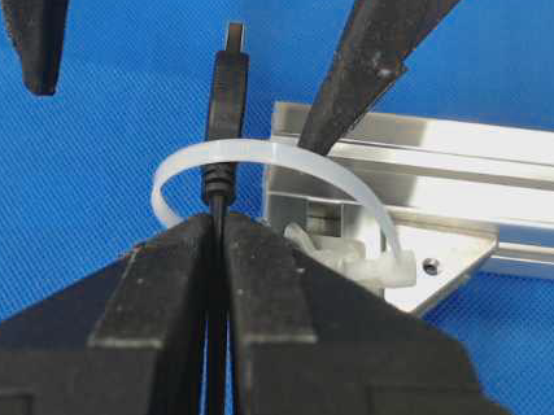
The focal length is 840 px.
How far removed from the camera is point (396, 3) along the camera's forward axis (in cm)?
12.6

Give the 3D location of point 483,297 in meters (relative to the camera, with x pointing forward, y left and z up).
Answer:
(0.229, -0.055, -0.024)

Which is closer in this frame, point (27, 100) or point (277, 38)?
point (27, 100)

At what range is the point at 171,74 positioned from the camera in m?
0.254

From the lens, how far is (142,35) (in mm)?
261

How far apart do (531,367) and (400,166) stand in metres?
0.062

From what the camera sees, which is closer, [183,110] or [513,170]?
[513,170]

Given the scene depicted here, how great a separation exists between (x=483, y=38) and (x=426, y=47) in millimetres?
20

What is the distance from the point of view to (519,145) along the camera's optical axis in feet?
0.716

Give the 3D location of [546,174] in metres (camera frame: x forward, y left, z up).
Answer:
(0.216, -0.067, 0.008)

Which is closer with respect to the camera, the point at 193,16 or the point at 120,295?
the point at 120,295

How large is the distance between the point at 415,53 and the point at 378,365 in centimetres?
20.0

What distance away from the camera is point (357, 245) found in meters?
0.195

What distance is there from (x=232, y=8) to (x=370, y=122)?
78 millimetres

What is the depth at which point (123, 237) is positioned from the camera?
22.5cm

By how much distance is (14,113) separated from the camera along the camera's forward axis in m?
0.241

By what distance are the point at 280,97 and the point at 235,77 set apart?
0.249 ft

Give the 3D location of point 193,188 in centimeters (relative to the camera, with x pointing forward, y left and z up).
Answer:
(23.5, 2.3, 0.5)

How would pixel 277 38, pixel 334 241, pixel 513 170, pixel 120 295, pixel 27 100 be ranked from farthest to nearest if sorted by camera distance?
1. pixel 277 38
2. pixel 27 100
3. pixel 513 170
4. pixel 334 241
5. pixel 120 295

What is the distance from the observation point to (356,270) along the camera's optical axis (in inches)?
7.41

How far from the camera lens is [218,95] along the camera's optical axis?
177 mm

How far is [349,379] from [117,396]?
0.022m

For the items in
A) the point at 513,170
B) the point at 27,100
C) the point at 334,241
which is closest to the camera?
the point at 334,241
